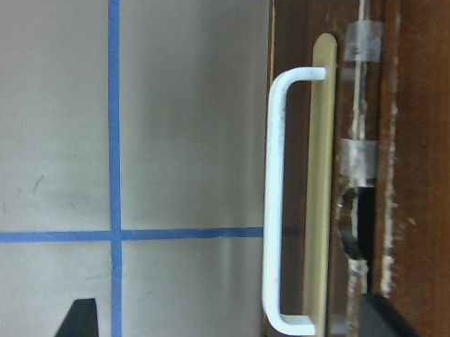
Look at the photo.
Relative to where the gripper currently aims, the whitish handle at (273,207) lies 3.6 cm to the right and 1.3 cm up.
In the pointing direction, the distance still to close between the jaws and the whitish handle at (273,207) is 10.1 cm.
